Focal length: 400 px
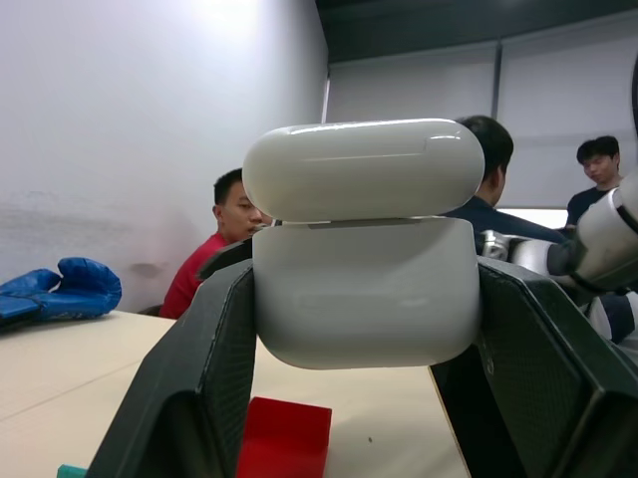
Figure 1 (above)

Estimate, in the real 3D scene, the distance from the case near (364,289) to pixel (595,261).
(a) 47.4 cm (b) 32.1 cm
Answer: b
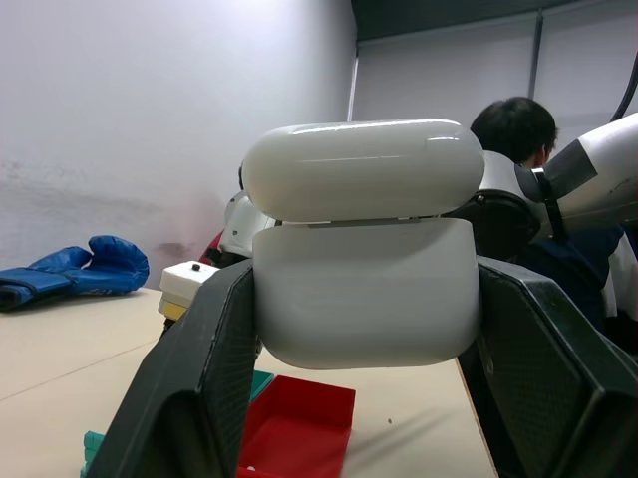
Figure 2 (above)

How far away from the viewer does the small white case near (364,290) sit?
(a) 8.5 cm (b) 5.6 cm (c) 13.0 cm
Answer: a
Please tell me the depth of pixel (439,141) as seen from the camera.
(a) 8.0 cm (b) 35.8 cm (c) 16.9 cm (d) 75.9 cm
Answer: a
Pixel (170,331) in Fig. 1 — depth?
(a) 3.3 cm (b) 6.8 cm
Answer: b
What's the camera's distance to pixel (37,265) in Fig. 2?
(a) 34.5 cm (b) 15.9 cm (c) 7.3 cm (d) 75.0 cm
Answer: d
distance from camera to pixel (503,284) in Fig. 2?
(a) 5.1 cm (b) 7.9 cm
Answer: b
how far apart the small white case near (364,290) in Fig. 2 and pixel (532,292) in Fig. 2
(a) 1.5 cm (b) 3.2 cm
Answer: b
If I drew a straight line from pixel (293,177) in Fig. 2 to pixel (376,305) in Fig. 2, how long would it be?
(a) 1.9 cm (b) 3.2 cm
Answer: b
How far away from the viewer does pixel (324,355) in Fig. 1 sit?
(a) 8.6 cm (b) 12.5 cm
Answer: a
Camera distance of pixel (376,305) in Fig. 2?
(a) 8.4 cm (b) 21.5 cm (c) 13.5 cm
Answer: a
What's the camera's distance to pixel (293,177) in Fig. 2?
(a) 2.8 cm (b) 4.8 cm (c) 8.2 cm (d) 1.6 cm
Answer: c
